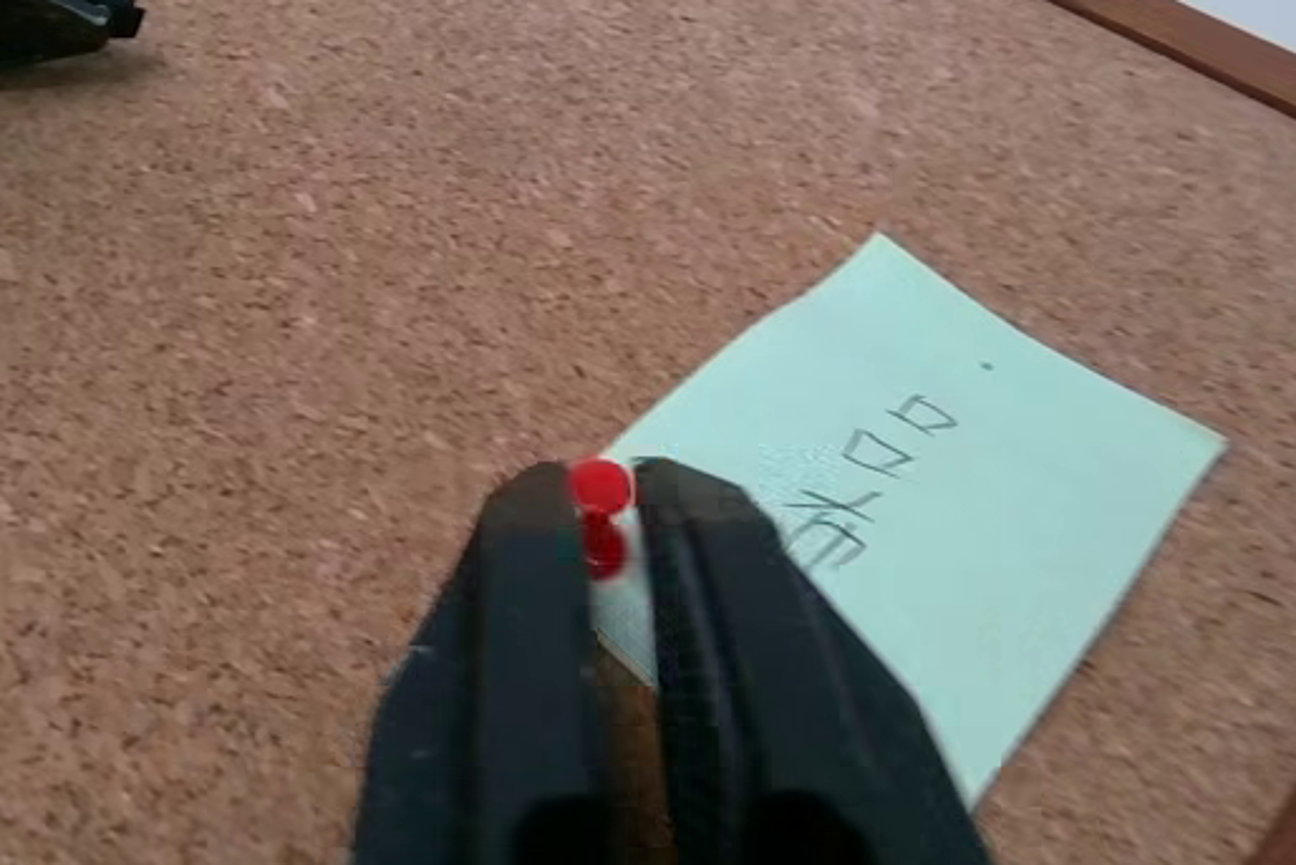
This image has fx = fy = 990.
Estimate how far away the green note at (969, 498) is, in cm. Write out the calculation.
Physical span ≈ 5.3 cm
Edges: (775, 311), (1102, 626)
Span in the image = √((1102 - 775)² + (626 - 311)²) = 454 px
Depth = focal length · physical span / span in the image = 990 · 5.3 / 454 = 11.6 cm
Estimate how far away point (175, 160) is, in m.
0.144
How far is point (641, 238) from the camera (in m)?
0.141
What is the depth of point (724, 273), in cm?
13.8
